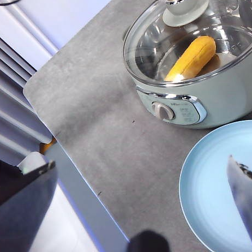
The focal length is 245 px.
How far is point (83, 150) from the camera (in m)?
0.535
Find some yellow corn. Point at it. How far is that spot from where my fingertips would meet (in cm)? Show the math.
Where the fingertips would meet: pixel (144, 167), depth: about 13.4 cm
Yellow corn: pixel (192, 59), depth: about 42.1 cm
Forward = object depth - fingertip depth = 42.1 - 13.4 = 28.7 cm
Right of the fingertips: about 8.2 cm
Down from the fingertips: about -13.0 cm
Straight-line distance = sqrt(forward^2 + right^2 + down^2) = sqrt(28.7^2 + 8.2^2 + (-13.0)^2) = 32.6 cm
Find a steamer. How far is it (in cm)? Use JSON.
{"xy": [222, 99], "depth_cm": 34.8}
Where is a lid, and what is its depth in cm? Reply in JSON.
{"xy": [238, 17], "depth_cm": 43.5}
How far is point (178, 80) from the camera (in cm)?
33.6
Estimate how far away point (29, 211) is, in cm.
10.2
